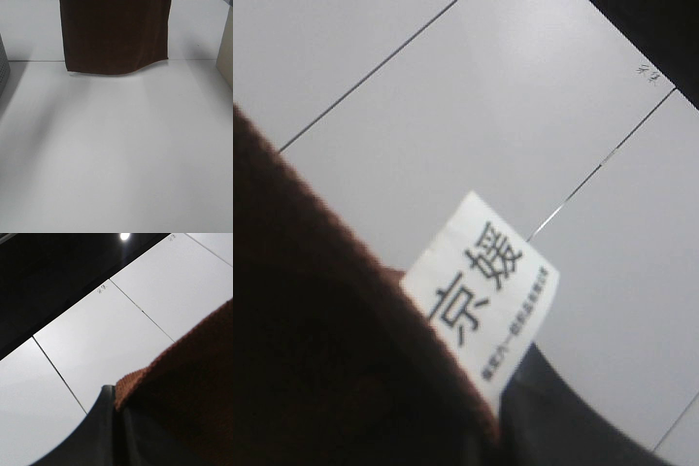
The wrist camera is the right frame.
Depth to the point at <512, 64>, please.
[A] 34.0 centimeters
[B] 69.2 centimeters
A
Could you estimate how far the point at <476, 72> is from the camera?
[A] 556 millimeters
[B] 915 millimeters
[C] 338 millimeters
C
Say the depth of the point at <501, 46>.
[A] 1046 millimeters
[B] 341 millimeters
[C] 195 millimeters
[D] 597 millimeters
B
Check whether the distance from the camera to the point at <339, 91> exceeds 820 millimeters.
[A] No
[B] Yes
A
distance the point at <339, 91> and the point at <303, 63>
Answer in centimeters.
3.1 centimeters.
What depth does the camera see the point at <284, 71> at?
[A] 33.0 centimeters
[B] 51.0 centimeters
A
